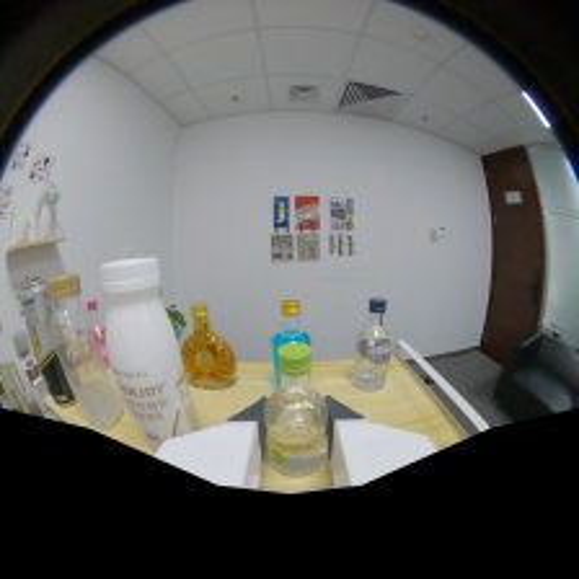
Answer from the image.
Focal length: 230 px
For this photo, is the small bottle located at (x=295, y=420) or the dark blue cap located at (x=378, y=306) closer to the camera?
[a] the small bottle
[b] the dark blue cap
[a]
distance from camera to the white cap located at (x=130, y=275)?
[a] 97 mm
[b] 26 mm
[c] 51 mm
[a]
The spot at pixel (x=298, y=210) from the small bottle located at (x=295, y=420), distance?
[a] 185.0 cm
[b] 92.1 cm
[a]
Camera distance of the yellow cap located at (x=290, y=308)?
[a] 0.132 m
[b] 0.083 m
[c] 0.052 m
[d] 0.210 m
[d]
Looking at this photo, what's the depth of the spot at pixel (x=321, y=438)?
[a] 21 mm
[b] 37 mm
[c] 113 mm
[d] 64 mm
[c]
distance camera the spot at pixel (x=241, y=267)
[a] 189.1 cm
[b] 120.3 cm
[a]
